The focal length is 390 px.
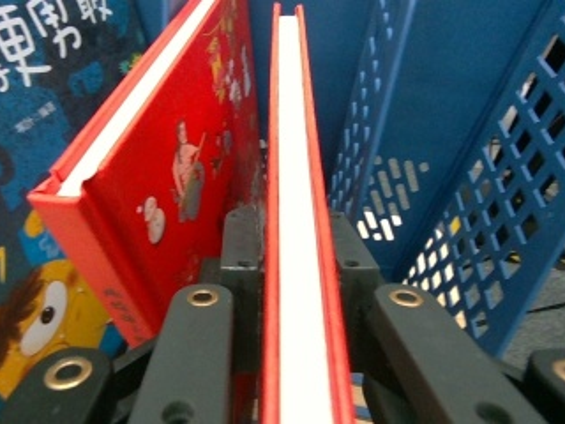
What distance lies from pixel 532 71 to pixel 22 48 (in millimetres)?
237

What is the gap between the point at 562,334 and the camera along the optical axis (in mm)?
1073

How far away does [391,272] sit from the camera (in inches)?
13.90

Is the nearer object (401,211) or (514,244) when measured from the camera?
(514,244)

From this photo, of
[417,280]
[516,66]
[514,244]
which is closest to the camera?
[514,244]

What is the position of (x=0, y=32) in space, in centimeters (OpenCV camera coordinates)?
(-10.9, -7.0, 13.9)

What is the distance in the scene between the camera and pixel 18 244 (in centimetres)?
15.6

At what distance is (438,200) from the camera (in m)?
0.28

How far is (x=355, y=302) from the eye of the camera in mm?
81

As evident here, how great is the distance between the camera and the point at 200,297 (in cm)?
7.0

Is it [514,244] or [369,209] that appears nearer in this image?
[514,244]

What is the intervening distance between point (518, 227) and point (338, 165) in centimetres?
10.3

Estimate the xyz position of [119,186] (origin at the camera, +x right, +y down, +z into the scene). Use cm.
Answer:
(-3.4, -0.5, 7.8)

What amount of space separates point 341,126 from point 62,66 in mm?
164

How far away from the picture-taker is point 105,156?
7.2 centimetres

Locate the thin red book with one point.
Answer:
(299, 219)

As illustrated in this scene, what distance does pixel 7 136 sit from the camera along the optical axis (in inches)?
5.75

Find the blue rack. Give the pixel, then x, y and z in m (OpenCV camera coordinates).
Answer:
[495, 177], at (0.115, -0.019, 0.218)

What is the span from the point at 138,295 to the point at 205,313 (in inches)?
1.33
